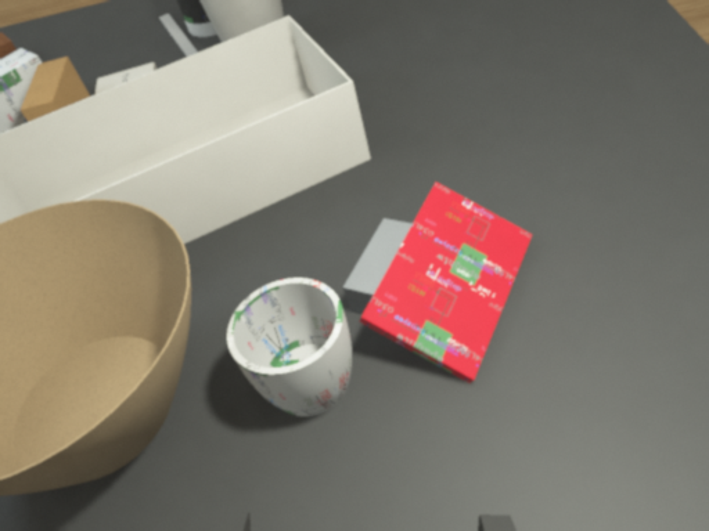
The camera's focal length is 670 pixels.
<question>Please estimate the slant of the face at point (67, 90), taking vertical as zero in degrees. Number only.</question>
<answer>0</answer>
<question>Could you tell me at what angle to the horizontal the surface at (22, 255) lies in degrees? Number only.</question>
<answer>67</answer>
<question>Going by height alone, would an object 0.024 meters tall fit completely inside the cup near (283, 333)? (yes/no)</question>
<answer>Yes.</answer>
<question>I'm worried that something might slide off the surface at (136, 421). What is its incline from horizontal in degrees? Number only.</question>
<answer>65</answer>
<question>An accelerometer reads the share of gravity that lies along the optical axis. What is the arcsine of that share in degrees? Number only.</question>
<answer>46</answer>
